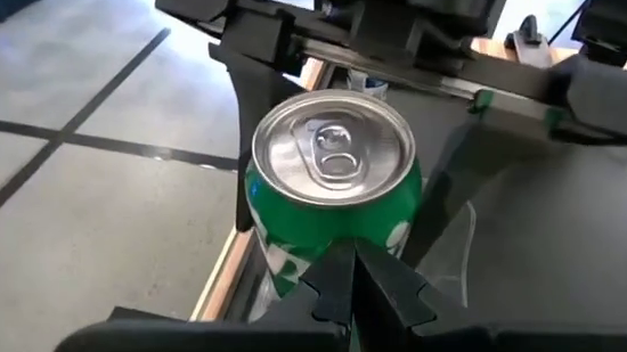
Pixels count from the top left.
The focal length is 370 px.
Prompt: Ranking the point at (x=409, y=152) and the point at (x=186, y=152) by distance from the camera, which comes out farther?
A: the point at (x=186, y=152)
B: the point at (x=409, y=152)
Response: A

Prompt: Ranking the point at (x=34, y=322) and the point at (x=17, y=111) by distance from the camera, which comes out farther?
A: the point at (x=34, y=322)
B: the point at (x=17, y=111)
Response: B

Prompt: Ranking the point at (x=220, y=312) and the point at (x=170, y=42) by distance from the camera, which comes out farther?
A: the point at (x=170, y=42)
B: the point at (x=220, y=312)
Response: A

